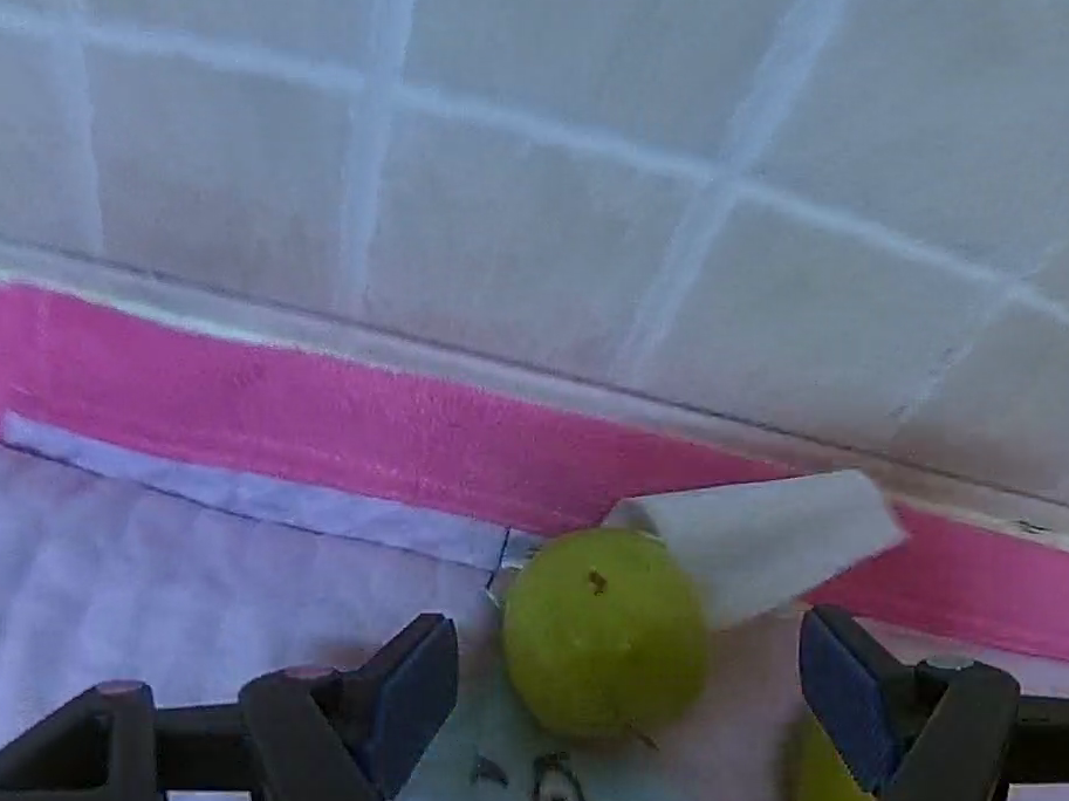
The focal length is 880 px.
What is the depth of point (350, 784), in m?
0.074
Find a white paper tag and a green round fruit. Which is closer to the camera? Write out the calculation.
White paper tag: pixel (778, 541), depth ≈ 21.2 cm
Green round fruit: pixel (604, 634), depth ≈ 17.7 cm
Compare the depths: 17.7 < 21.2
Closer: green round fruit
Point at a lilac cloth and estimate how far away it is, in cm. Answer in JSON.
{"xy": [40, 595], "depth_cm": 15.0}
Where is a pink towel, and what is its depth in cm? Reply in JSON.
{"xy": [274, 405], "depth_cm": 19.5}
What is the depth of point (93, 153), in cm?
17.2
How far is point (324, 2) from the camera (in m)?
0.146
